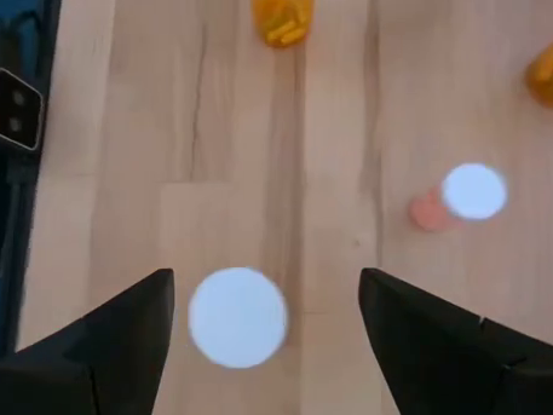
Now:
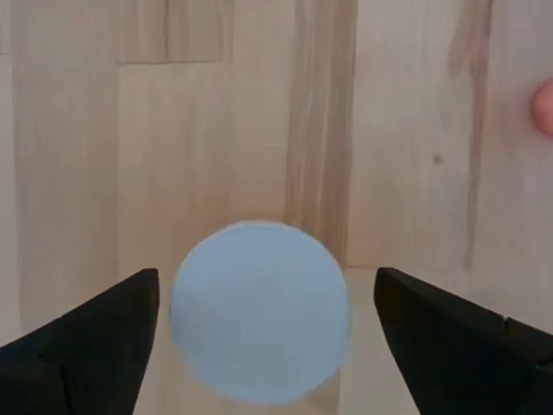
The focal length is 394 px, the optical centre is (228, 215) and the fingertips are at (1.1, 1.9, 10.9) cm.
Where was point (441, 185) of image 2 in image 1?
[359, 259]
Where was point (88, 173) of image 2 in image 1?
[137, 251]
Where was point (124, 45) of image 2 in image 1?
[165, 171]
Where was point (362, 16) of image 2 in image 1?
[307, 160]
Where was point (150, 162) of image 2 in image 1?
[178, 244]
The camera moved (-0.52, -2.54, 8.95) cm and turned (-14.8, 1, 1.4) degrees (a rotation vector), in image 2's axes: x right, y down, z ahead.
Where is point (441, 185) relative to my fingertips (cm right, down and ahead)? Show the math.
Match in image 1: (359, 259)
Lens distortion: small
Without the rotation = (359, 259) rotated by (14.8, -1, -1.4) degrees = (352, 154)
Disparity in x = 352 - 441 = -89 px
Pixels from centre = 352 - 228 = 124 px
Depth = (focal length * move right - pixels from centre * move ahead) / disparity = (394 * (-0.52) - 124 * 8.95) / (-89) = (-204.88 - 1109.8) / (-89) = -1314.68 / (-89) = 14.8 cm
Right of the camera = (x - centre x) * depth / focal length = (441 - 228) * 14.8 / 394 = 8.0 cm
Down from the camera = (y - centre y) * depth / focal length = (185 - 215) * 14.8 / 394 = -1.1 cm
Offset = (right, down, depth) - fingertips = (8.0, -1.1, 14.8) - (1.1, 1.9, 10.9) = (6.9, -3.0, 3.9) cm
Between the fingers? no
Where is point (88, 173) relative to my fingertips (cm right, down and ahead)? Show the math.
Match in image 1: (137, 251)
Lens distortion: small
Without the rotation = (137, 251) rotated by (14.8, -1, -1.4) degrees = (128, 151)
Disparity in x = 128 - 88 = 40 px
Pixels from centre = 128 - 228 = -100 px
Depth = (focal length * move right - pixels from centre * move ahead) / disparity = (394 * (-0.52) - (-100) * 8.95) / 40 = (-204.88 - (-895)) / 40 = 690.12 / 40 = 17.3 cm
Right of the camera = (x - centre x) * depth / focal length = (88 - 228) * 17.3 / 394 = -6.1 cm
Down from the camera = (y - centre y) * depth / focal length = (173 - 215) * 17.3 / 394 = -1.8 cm
Offset = (right, down, depth) - fingertips = (-6.1, -1.8, 17.3) - (1.1, 1.9, 10.9) = (-7.2, -3.7, 6.4) cm
Between the fingers? no
